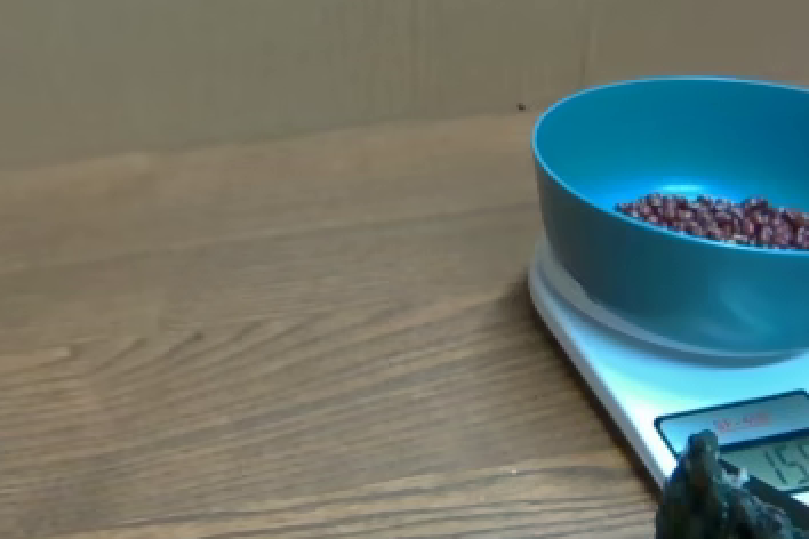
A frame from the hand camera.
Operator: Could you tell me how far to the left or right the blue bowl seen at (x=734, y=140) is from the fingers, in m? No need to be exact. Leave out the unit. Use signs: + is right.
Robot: 0.22
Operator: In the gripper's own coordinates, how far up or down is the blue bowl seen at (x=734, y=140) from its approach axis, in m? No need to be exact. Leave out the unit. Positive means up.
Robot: -0.06
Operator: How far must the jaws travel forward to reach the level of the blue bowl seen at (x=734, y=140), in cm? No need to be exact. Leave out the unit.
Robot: 30
